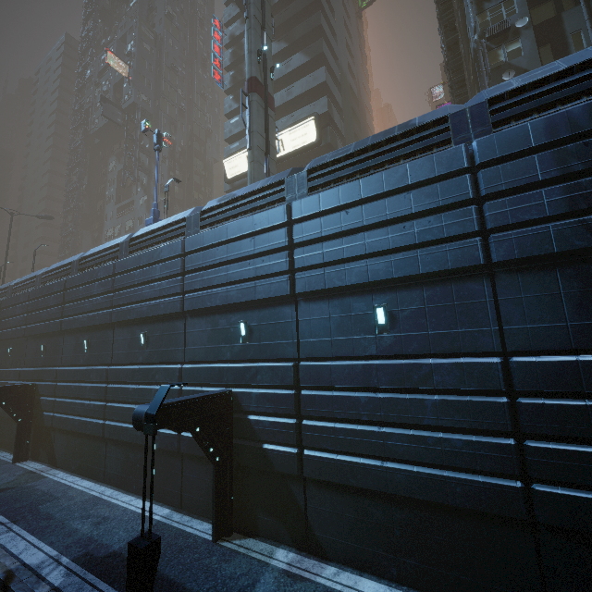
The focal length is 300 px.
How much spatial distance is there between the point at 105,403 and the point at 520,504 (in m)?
17.9

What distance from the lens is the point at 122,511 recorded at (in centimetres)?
1244

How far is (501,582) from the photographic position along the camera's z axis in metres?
6.91

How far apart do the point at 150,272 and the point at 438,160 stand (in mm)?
13738

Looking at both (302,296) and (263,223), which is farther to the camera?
(263,223)

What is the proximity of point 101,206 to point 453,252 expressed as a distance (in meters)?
56.9

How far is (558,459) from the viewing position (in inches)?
257

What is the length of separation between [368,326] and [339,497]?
17.4 feet

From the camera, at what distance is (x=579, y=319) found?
269 inches

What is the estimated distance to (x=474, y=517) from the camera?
24.1ft

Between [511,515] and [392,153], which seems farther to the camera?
[392,153]

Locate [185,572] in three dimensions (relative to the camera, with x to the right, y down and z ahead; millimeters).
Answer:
(-3294, 8228, 8820)

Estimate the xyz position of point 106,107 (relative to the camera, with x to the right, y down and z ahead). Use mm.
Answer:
(-26202, -26073, 41000)

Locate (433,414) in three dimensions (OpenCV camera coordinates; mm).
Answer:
(3662, 3169, 7891)

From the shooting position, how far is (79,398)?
1739 cm

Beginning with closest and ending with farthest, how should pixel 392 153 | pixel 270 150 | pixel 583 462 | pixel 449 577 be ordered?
pixel 583 462 < pixel 449 577 < pixel 392 153 < pixel 270 150

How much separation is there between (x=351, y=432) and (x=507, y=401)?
419 cm

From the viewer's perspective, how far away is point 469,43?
2025 cm

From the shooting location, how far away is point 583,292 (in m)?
6.85

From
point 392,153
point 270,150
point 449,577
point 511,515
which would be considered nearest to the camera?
point 511,515

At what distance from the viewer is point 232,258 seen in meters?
12.4

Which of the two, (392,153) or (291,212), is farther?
(291,212)

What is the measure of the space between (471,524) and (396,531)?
1.97 meters
